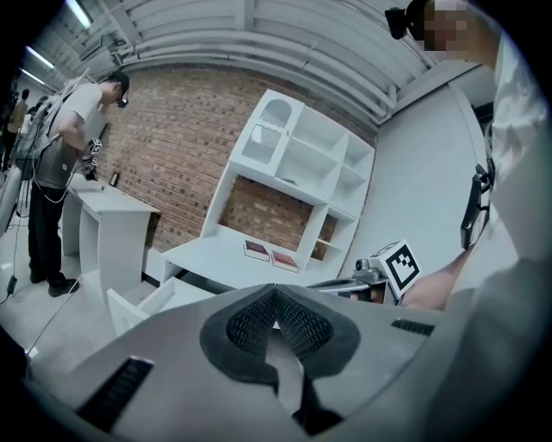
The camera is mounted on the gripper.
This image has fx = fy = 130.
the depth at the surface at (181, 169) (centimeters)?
96.5 cm from the camera.
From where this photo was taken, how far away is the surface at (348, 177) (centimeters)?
98.5 cm from the camera.
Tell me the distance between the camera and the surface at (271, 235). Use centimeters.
The surface at (271, 235) sits about 111.5 cm away.
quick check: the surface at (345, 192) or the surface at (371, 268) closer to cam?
The nearer one is the surface at (371, 268).
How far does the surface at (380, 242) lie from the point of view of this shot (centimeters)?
97.2 cm, roughly.
